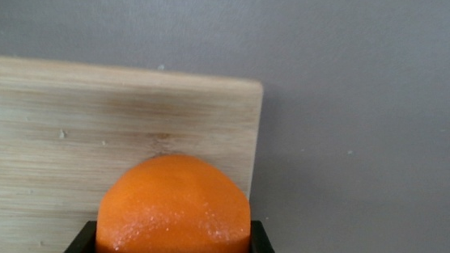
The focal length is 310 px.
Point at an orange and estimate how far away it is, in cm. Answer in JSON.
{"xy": [173, 234], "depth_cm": 12.4}
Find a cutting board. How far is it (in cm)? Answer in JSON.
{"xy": [35, 136], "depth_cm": 17.3}
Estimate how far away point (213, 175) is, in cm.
14.7
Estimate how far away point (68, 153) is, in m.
0.176
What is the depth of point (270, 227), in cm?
21.2
